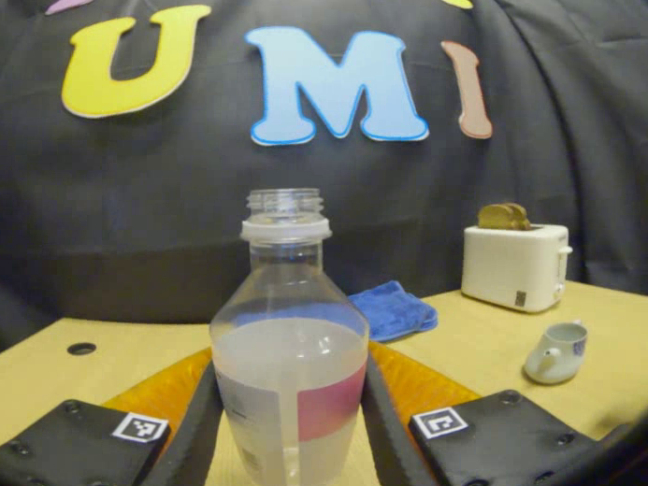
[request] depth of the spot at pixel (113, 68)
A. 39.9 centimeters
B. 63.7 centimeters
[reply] A
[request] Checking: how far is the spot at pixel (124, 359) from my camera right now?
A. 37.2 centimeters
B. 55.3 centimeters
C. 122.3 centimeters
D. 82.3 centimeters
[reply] A
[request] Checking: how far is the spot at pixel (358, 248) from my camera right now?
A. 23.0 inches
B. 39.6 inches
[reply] A
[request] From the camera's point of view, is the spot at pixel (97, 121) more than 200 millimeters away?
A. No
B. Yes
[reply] B
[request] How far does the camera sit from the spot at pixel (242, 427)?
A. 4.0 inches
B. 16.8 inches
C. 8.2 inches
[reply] A
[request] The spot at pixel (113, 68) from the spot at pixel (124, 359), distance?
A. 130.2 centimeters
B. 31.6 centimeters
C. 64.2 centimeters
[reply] C
